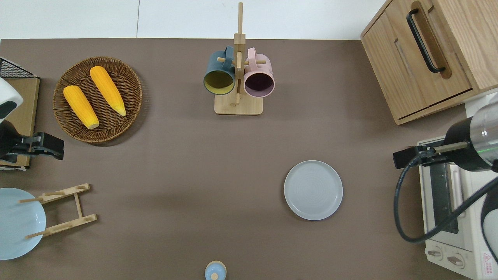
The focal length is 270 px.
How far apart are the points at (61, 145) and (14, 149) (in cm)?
6.8
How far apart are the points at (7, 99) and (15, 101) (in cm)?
1.0
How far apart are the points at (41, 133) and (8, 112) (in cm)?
7.5
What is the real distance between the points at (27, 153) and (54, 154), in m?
0.042
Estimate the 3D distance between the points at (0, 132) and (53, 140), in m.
0.082
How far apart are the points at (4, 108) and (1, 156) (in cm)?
9.4
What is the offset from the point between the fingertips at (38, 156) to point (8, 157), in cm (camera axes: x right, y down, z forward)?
-3.9, -0.1, -2.5
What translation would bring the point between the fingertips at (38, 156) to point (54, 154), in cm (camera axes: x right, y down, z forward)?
6.0, -0.7, -3.7
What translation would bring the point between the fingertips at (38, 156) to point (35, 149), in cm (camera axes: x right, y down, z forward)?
4.0, -1.7, -5.7
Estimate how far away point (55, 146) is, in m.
0.512
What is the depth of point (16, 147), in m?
0.462
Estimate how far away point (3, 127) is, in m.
0.422
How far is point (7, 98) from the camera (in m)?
0.389
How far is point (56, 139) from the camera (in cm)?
50.2
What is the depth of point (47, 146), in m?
0.474
